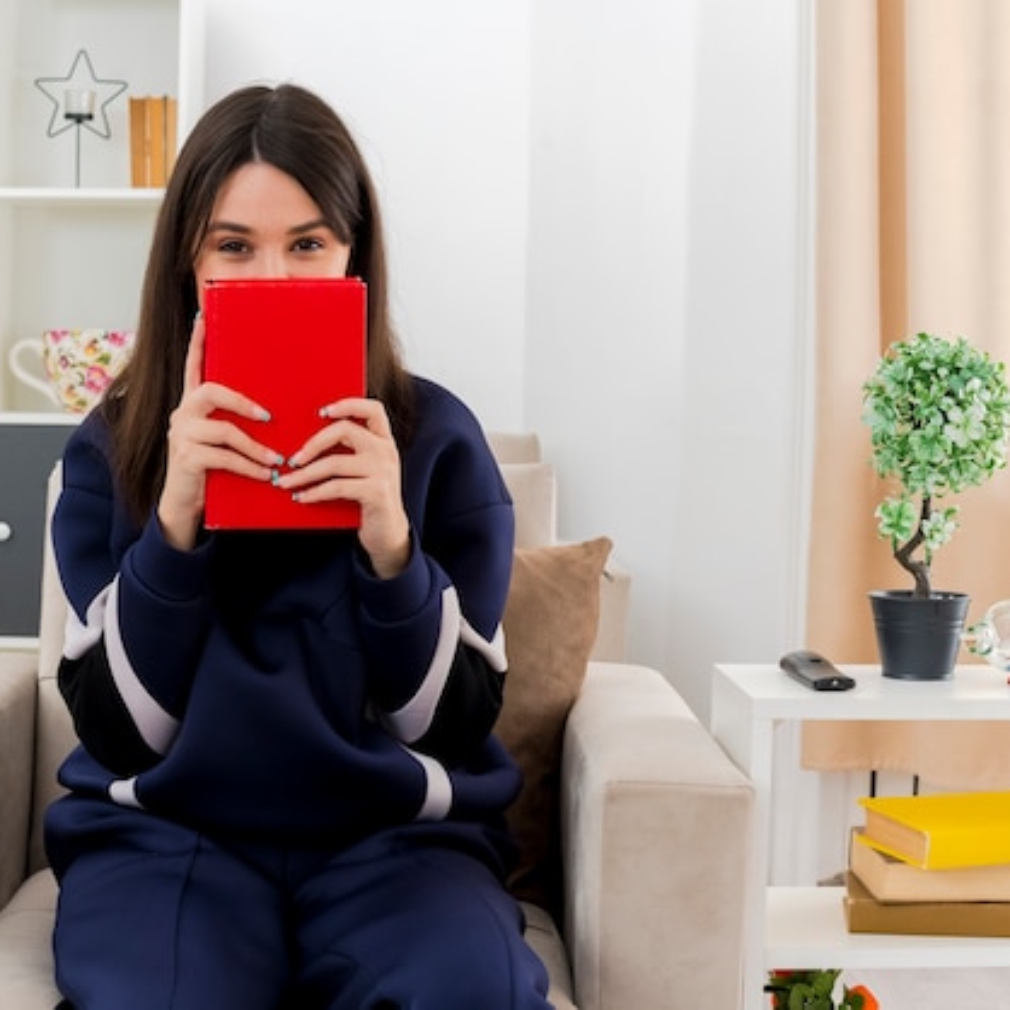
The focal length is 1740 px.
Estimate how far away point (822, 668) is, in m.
1.68
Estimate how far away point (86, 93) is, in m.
3.13
